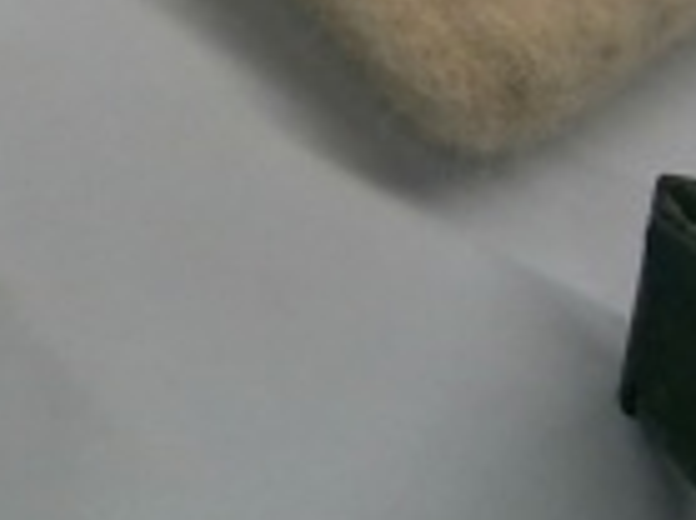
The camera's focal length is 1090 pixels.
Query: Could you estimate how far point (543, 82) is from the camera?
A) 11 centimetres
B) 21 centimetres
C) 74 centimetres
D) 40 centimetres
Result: A) 11 centimetres
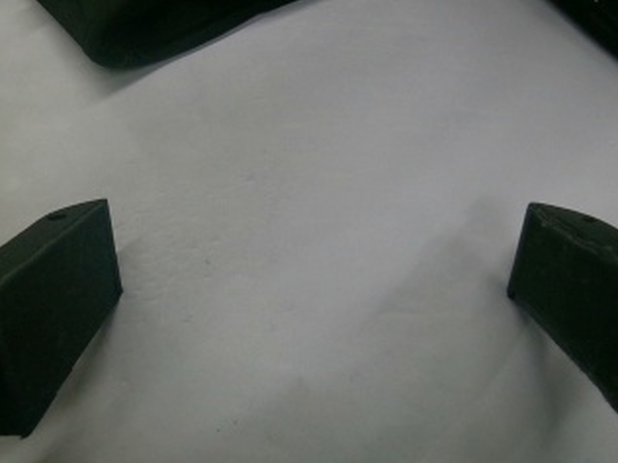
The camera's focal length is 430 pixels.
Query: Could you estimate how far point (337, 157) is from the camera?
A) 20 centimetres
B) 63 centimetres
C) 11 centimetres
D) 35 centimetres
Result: C) 11 centimetres
